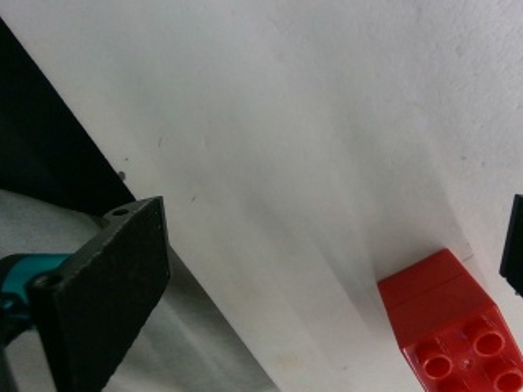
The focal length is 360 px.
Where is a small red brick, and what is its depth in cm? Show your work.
Pixel: (453, 325)
Edges: (406, 358), (499, 310)
Span in pixels = √((499 - 406)² + (358 - 310)²) = 105 px
Actual span ≈ 3.0 cm
Depth = focal length · actual span / span in pixels = 360 · 3.0 / 105 = 10.3 cm
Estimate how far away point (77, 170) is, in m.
0.249
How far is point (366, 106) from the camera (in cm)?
12.2
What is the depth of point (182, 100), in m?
0.120
